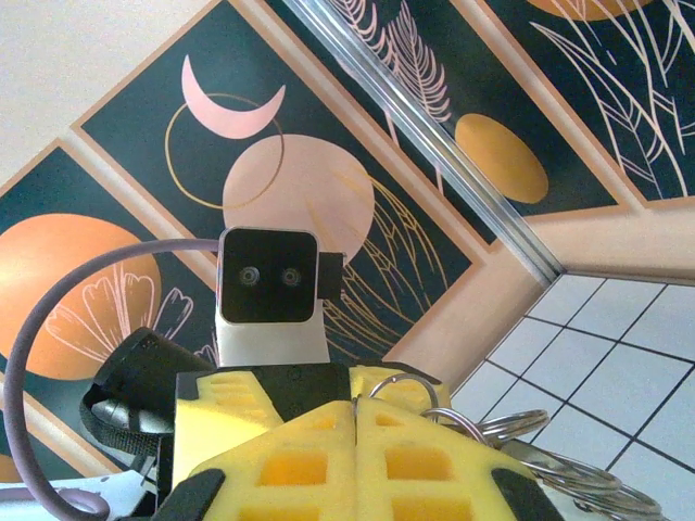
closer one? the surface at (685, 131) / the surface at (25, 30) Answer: the surface at (685, 131)
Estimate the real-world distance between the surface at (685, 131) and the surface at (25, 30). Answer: 856 millimeters
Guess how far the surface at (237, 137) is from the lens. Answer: 699 millimeters
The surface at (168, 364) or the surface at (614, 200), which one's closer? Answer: the surface at (168, 364)
